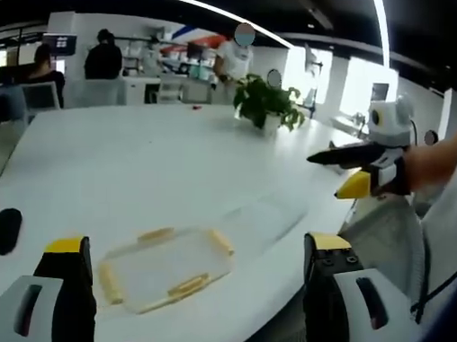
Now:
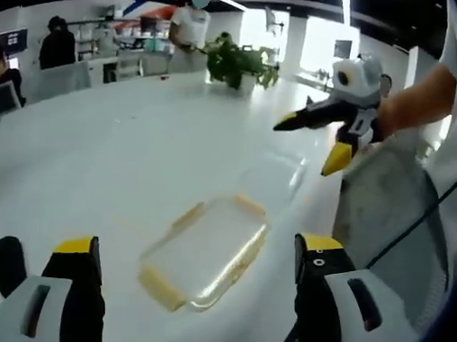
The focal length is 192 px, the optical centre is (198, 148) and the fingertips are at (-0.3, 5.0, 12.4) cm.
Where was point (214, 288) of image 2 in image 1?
[152, 301]
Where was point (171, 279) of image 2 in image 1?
[120, 281]
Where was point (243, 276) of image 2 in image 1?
[184, 300]
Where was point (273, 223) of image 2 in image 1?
[236, 266]
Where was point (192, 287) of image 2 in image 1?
[133, 293]
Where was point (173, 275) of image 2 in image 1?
[123, 278]
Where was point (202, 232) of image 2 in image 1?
[164, 253]
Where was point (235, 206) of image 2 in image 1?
[205, 239]
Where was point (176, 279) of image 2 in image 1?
[123, 283]
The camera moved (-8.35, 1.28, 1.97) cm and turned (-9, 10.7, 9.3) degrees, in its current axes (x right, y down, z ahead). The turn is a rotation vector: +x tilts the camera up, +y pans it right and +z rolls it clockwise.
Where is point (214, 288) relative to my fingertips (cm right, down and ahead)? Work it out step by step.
Same point in image 1: (152, 301)
Lens distortion: too large to triangulate
Depth ≈ 17.8 cm
Right of the camera ≈ 1.9 cm
Down from the camera ≈ 16.3 cm
Offset = (right, down, depth) − fingertips = (1.9, 16.3, 17.8) − (-0.3, 5.0, 12.4) = (2.2, 11.3, 5.4) cm
Between the fingers? no
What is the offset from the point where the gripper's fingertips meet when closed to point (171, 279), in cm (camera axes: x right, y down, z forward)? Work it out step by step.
Same point in image 1: (120, 281)
Lens distortion: too large to triangulate
Depth ≈ 18.5 cm
Right of the camera ≈ -3.1 cm
Down from the camera ≈ 15.3 cm
Offset = (right, down, depth) − fingertips = (-3.1, 15.3, 18.5) − (-0.3, 5.0, 12.4) = (-2.8, 10.3, 6.1) cm
Between the fingers? no
